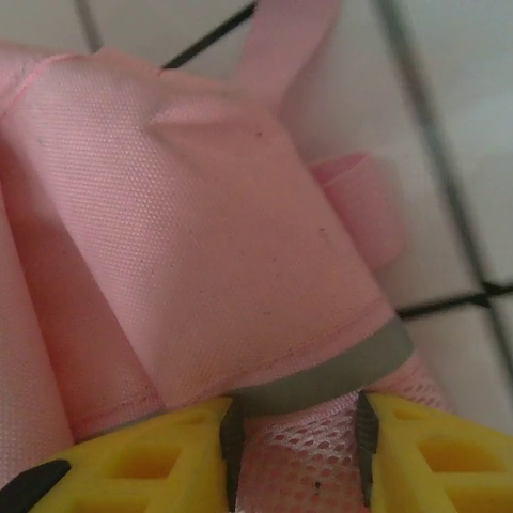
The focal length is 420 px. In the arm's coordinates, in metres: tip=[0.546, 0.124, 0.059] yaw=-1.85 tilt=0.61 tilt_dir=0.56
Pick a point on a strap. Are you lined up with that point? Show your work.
Strap: at (290, 29)
Going straight down, the gripper lands at: (303, 411)
Gap right in the image ~ -0.016 m
Gap up in the image ~ 0.099 m
Image right, in the arm's axes = (cos(yaw), sin(yaw)) = (cos(-1.85), sin(-1.85)) = (-0.276, -0.961)
Image up, in the arm's axes = (-sin(yaw), cos(yaw)) = (0.961, -0.276)
Move = gap right * image right + gap up * image up = -0.016 * (-0.276, -0.961) + 0.099 * (0.961, -0.276) = (0.100, -0.012) m
Target = tip + move = (0.546, 0.124) + (0.100, -0.012) = (0.646, 0.112) m
Distance to move = sqrt(0.100**2 + (-0.012)**2) = 0.101 m
Lined up (within 0.02 m)? 0.101 >= 0.02, so no
